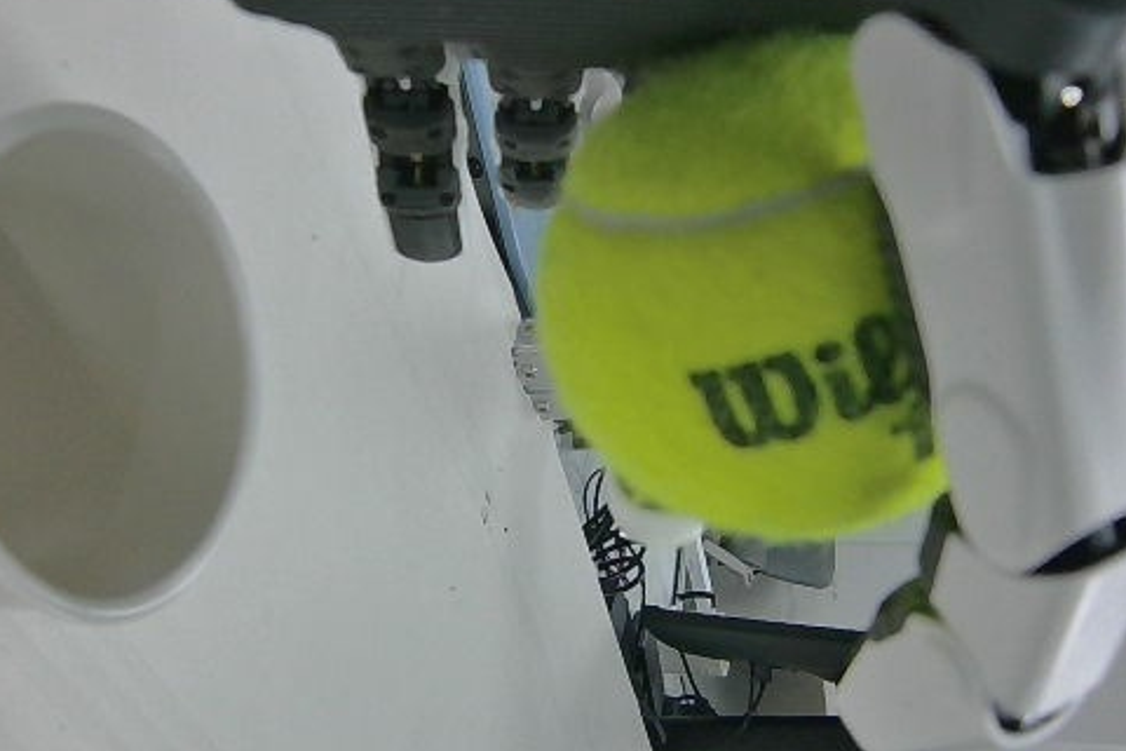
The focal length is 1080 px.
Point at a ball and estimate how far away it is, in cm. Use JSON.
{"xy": [728, 329], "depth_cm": 10.6}
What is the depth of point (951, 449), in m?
0.093
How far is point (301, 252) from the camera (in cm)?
46.3
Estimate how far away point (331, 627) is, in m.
0.465
